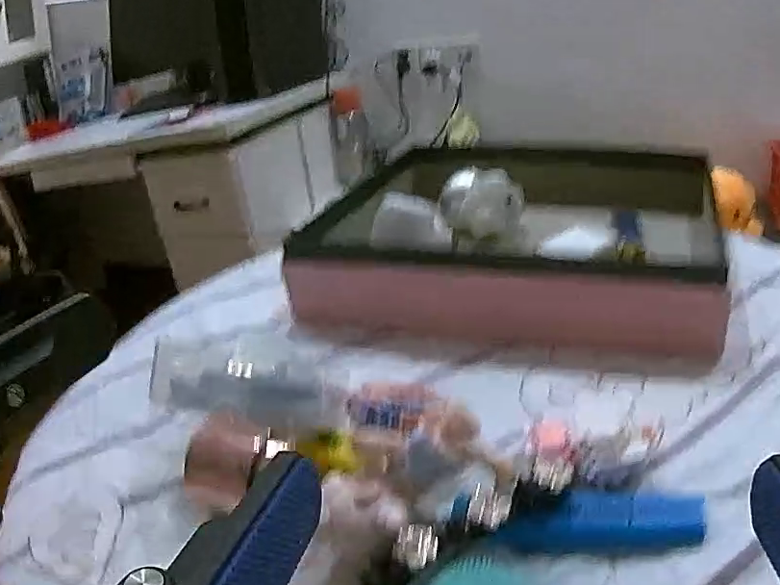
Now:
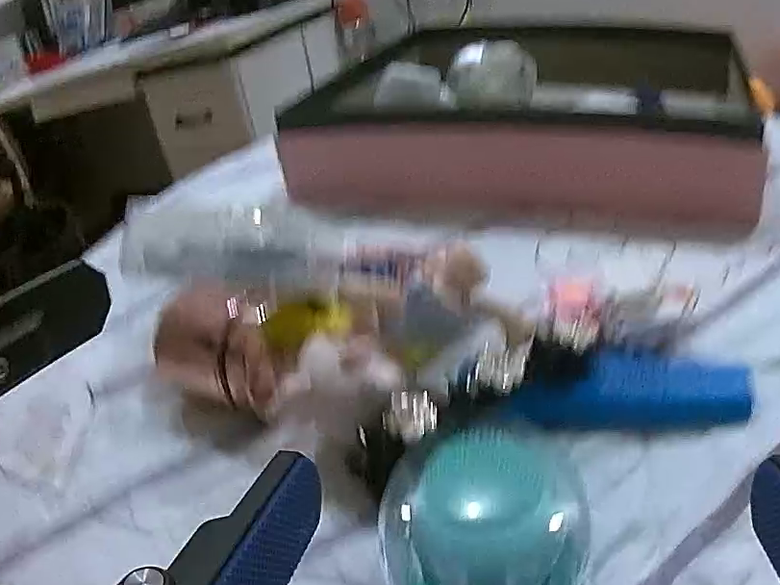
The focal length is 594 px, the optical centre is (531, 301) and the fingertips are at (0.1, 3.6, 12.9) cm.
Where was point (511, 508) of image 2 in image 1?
out of view
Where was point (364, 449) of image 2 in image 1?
[375, 570]
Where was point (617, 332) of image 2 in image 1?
[590, 470]
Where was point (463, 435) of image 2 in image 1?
[459, 563]
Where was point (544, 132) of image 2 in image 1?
[529, 275]
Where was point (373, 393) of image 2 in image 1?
[384, 528]
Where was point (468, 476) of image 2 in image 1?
out of view
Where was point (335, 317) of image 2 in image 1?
[344, 450]
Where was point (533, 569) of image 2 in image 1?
out of view
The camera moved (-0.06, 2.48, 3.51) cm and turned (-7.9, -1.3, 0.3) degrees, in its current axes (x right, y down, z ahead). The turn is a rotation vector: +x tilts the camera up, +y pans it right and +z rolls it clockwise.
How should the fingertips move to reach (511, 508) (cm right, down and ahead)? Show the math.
Match in image 1: out of view, so can't triangulate
Estimated depth ~ 14.2 cm
Right of the camera ~ -0.5 cm
Down from the camera ~ 5.2 cm
Offset = (right, down, depth) - fingertips = (-0.5, 5.2, 14.2) - (0.1, 3.6, 12.9) = (-0.6, 1.6, 1.3) cm
Would the fingertips close on that exact spot? maybe
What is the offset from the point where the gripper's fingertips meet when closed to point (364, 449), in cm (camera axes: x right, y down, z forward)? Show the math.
Match in image 1: (375, 570)
Lens distortion: too large to triangulate
Estimated depth ~ 16.6 cm
Right of the camera ~ -4.9 cm
Down from the camera ~ 4.3 cm
Offset = (right, down, depth) - fingertips = (-4.9, 4.3, 16.6) - (0.1, 3.6, 12.9) = (-5.0, 0.7, 3.7) cm
Would the fingertips close on that exact spot? no
